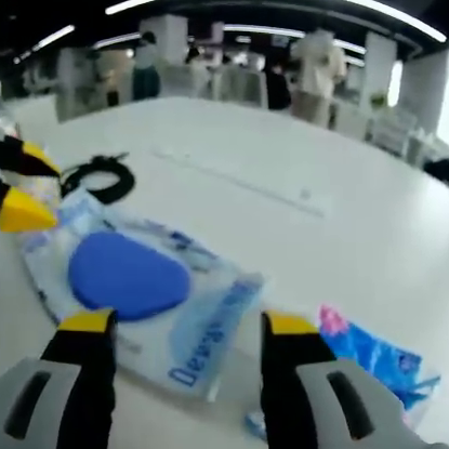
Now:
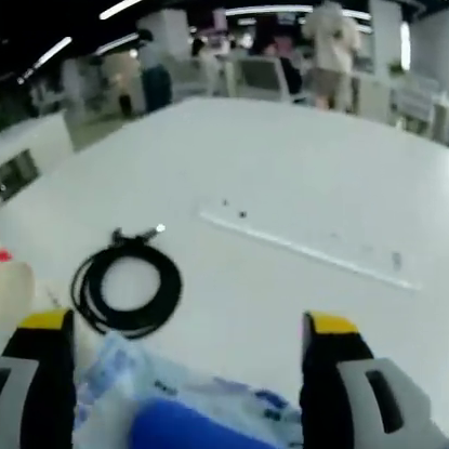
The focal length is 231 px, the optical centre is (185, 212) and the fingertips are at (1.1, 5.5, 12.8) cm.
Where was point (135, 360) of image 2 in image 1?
[93, 208]
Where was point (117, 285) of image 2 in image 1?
[89, 180]
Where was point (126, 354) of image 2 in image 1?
[88, 201]
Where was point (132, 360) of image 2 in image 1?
[91, 208]
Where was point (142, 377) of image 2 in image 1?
[95, 218]
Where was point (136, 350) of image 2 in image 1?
[96, 201]
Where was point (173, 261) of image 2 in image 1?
[132, 173]
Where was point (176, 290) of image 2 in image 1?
[130, 183]
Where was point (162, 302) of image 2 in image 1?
[119, 187]
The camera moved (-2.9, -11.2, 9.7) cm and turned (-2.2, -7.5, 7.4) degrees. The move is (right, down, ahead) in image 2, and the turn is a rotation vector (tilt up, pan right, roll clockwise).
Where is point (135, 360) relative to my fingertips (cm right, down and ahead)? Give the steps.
In image 1: (93, 208)
Lens distortion: too large to triangulate
Estimated depth ~ 14.0 cm
Right of the camera ~ -3.7 cm
Down from the camera ~ 10.8 cm
Offset = (right, down, depth) - fingertips = (-3.7, 10.8, 14.0) - (1.1, 5.5, 12.8) = (-4.8, 5.3, 1.2) cm
Would closing now pinch that exact spot? no
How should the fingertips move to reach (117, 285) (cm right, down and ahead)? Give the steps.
In image 1: (89, 180)
Lens distortion: small
With the camera's turn undone = (89, 180) rotated by (2.2, 7.5, -7.4) degrees = (119, 183)
Parallax in y = 183 - 285 = -102 px
Pixels from centre = 183 - 212 = -29 px
Depth = (focal length * move down - pixels from centre * move ahead) / parallax = (231 * (-11.2) - (-29) * 9.7) / (-102) = (-2587.2 - (-281.3)) / (-102) = -2305.9 / (-102) = 22.6 cm
Right of the camera ~ -7.2 cm
Down from the camera ~ 7.6 cm
Offset = (right, down, depth) - fingertips = (-7.2, 7.6, 22.6) - (1.1, 5.5, 12.8) = (-8.3, 2.1, 9.8) cm
Would closing now pinch that exact spot? no
